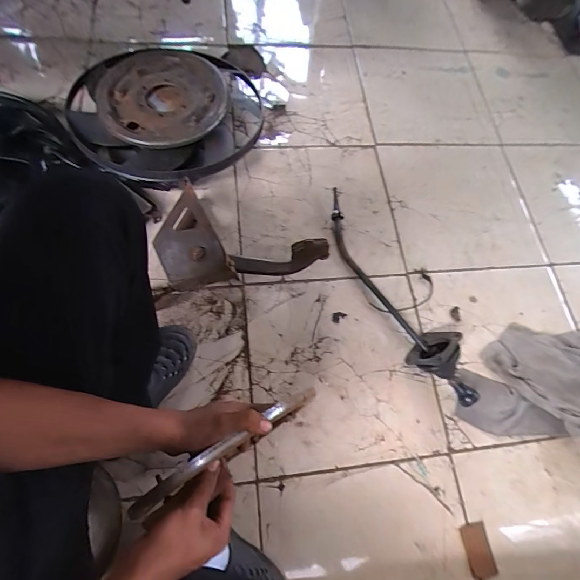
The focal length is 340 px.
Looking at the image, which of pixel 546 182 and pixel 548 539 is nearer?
pixel 548 539

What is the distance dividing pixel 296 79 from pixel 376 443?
122.3cm

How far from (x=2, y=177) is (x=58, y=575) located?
65.5 centimetres

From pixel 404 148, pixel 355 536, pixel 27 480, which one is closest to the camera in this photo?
pixel 27 480

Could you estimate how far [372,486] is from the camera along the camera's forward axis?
673mm

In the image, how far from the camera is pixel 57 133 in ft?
2.427

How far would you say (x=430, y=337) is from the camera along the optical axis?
2.508ft

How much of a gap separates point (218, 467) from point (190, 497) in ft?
0.148

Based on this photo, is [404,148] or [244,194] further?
[404,148]

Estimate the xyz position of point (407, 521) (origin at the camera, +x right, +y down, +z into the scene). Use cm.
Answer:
(22.6, 44.5, 66.0)

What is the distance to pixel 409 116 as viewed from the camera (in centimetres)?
91.6

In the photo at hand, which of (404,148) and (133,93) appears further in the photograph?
(404,148)

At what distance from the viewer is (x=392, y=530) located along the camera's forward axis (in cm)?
65.4

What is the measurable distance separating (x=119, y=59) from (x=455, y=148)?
2.871 feet

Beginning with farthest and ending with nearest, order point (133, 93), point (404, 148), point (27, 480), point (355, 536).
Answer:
1. point (404, 148)
2. point (133, 93)
3. point (355, 536)
4. point (27, 480)

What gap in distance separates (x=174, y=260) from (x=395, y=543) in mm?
692

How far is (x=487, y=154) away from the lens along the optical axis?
3.107 feet

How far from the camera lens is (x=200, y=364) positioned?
707 millimetres

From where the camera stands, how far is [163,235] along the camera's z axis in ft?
2.389

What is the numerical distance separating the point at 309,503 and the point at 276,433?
0.141 metres

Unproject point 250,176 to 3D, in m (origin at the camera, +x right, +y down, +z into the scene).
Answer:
(-0.101, -0.288, 0.870)

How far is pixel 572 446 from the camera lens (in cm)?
71.8

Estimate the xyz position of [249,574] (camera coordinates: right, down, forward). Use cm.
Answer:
(-6.3, 44.3, 53.4)
